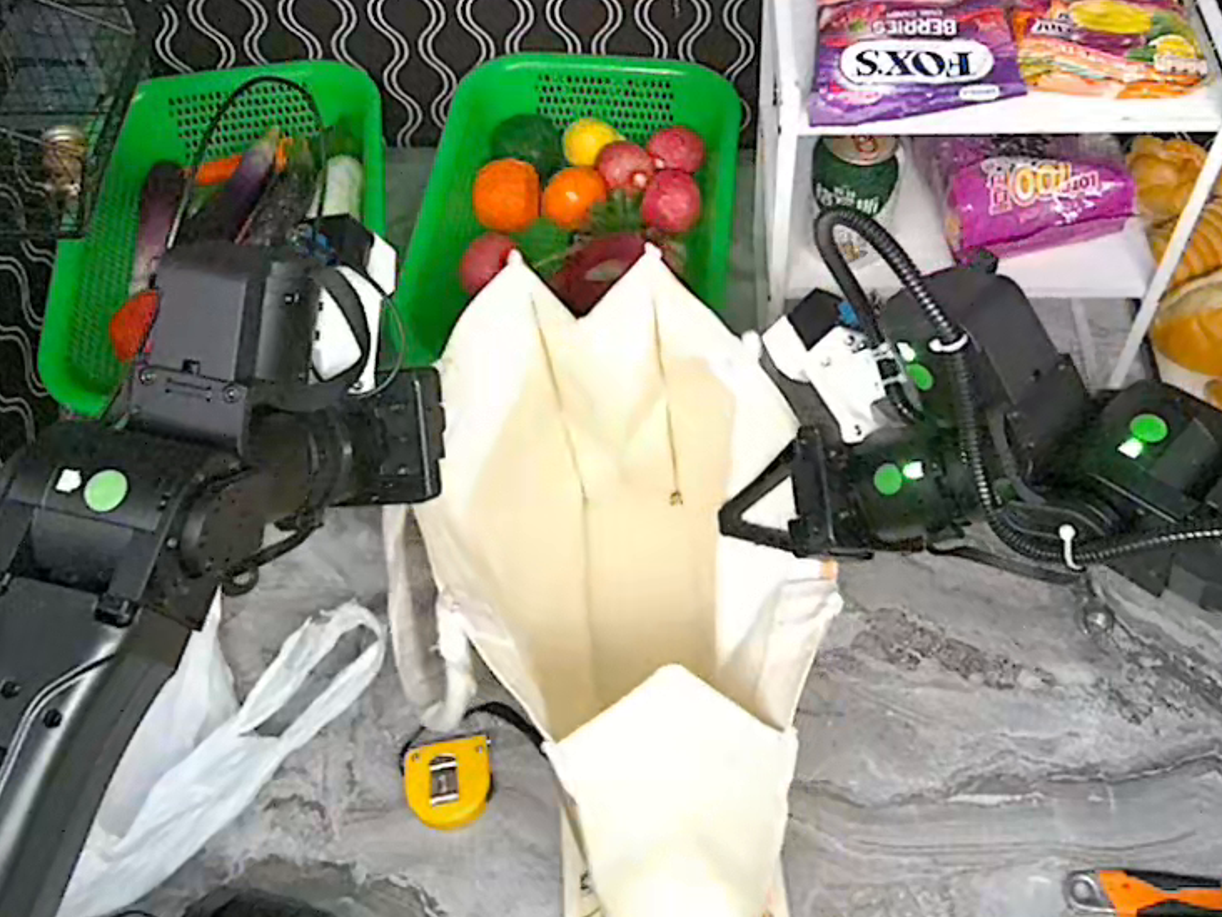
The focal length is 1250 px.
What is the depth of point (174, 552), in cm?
45.2
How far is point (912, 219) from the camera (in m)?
0.962
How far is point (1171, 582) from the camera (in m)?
0.530
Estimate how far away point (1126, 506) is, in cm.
51.9
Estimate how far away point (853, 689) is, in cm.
90.3
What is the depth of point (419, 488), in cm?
61.2
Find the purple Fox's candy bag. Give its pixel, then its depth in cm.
(887, 32), 79.4 cm
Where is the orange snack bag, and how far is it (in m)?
(1115, 22), 0.795 m
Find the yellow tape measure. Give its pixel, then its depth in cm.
(449, 780), 83.9 cm
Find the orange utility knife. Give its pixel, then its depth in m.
(1132, 894), 0.804 m
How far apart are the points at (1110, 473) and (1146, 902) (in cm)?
42.9
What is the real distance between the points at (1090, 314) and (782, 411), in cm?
49.3
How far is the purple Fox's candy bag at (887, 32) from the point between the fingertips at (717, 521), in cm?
32.6
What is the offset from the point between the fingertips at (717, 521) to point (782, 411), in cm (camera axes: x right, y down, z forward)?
3.7, -6.5, -0.9
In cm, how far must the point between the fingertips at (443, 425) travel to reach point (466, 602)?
12.6
